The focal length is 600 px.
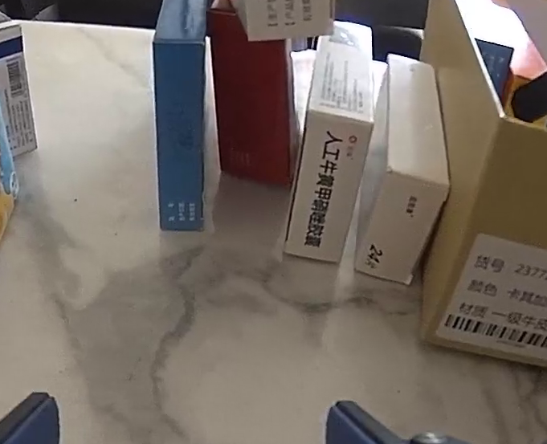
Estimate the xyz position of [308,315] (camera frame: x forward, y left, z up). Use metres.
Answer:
(0.279, -0.017, -0.043)

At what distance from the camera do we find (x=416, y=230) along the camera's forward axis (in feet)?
0.916

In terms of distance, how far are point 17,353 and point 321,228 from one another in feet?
0.506

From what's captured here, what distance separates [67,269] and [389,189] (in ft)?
0.523

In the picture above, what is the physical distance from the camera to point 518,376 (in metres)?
0.262

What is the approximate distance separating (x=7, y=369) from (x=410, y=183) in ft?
0.639

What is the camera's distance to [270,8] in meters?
0.247

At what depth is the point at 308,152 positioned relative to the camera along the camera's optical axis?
268 millimetres

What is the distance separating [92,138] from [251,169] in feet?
0.360

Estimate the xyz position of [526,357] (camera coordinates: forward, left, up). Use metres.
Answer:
(0.258, -0.120, -0.061)

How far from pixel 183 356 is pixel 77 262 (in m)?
0.079

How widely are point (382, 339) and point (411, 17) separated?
2.959 ft

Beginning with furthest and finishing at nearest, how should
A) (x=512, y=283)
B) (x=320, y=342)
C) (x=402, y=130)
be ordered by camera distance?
(x=402, y=130) → (x=320, y=342) → (x=512, y=283)

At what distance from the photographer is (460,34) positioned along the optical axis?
0.944 feet

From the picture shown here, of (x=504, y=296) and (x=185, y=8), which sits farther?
(x=185, y=8)

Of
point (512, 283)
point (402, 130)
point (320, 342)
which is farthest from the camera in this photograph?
point (402, 130)

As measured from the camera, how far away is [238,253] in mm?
306

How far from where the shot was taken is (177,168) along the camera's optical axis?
29.0 cm

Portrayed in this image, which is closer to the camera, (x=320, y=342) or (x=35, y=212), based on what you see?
(x=320, y=342)

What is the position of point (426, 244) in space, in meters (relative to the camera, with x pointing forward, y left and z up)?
(0.300, -0.079, -0.011)

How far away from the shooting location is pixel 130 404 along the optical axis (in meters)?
0.228

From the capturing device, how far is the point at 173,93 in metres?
0.263

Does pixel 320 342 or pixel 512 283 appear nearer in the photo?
pixel 512 283
